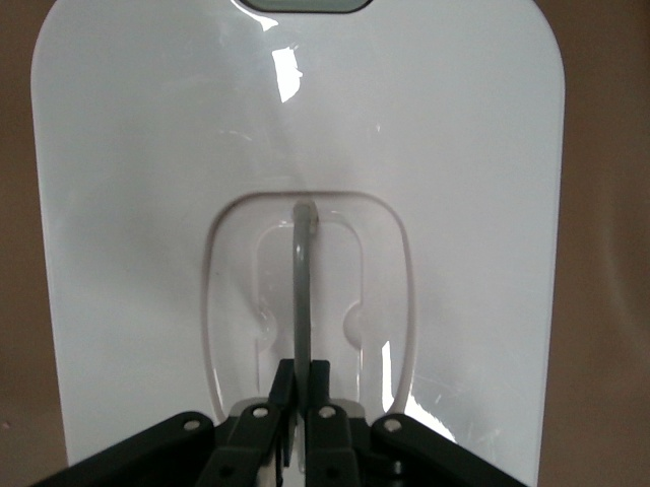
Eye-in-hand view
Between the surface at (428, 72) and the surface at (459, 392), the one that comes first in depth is the surface at (428, 72).
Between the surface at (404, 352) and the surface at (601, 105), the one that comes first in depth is the surface at (404, 352).
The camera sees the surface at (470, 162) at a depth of 0.191 metres.
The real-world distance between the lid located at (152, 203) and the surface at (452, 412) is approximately 0.194 metres.
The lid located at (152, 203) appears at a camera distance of 0.193 metres.
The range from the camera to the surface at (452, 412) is 0.218 metres.
